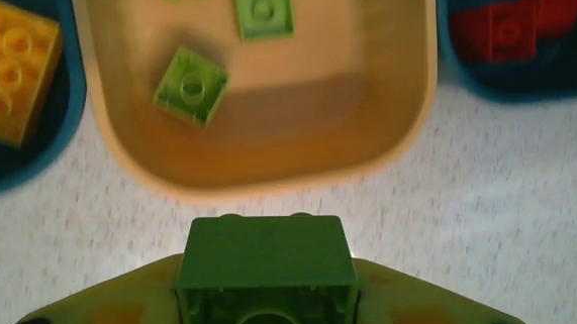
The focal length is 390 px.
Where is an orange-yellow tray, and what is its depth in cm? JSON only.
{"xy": [385, 135], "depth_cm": 21.0}
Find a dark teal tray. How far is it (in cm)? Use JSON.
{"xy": [41, 160], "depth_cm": 16.3}
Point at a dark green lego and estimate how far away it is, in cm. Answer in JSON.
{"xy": [266, 258], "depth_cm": 7.4}
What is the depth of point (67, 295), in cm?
23.7
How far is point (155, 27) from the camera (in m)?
0.223
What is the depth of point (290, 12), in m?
0.225
